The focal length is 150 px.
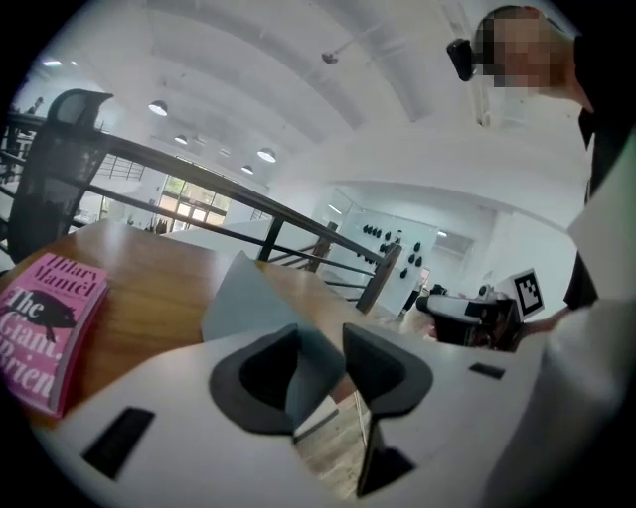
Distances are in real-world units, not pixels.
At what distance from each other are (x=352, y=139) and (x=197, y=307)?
414.9 centimetres

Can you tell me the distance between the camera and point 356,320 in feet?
1.64

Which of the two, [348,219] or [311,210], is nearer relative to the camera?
[311,210]

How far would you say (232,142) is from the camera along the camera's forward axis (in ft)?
13.93

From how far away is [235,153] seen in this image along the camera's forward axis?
4.76m

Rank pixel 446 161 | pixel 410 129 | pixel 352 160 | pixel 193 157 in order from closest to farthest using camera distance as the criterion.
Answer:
pixel 446 161 → pixel 410 129 → pixel 352 160 → pixel 193 157

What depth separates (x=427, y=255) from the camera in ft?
10.36

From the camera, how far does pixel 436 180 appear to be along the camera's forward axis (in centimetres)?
159.0

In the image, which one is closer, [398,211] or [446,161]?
[446,161]

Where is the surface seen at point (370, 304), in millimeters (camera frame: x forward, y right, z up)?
(1912, 699, -697)

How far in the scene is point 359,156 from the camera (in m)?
2.77

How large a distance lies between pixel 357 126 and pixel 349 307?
404.3cm

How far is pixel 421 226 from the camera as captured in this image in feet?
11.22

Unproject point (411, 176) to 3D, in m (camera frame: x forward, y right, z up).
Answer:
(1.872, 1.383, 1.138)

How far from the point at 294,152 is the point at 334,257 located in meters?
3.91

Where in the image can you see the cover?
(249, 299)

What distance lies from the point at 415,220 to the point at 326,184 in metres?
2.55

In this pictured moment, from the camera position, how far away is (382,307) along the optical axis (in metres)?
3.55
